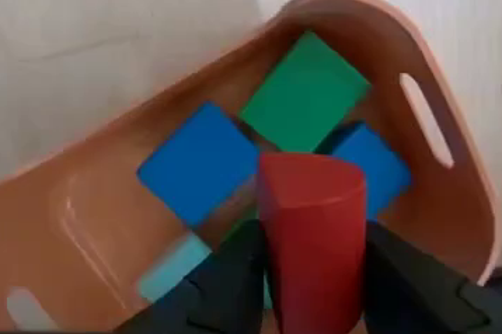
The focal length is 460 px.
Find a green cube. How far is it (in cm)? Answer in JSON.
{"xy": [304, 90], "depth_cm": 16.2}
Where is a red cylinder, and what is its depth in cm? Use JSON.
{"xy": [310, 242], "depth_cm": 8.5}
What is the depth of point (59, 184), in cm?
18.4
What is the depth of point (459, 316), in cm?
6.2
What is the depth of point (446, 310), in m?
0.064
